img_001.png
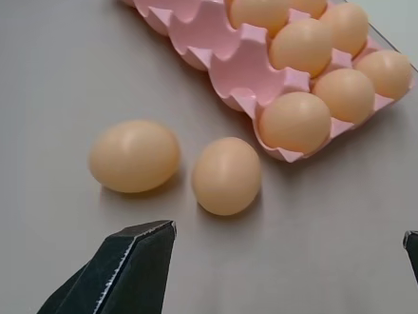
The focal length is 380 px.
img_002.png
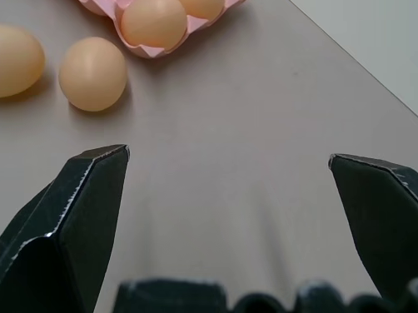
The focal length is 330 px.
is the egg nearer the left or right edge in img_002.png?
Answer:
left
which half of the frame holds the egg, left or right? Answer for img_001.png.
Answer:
left
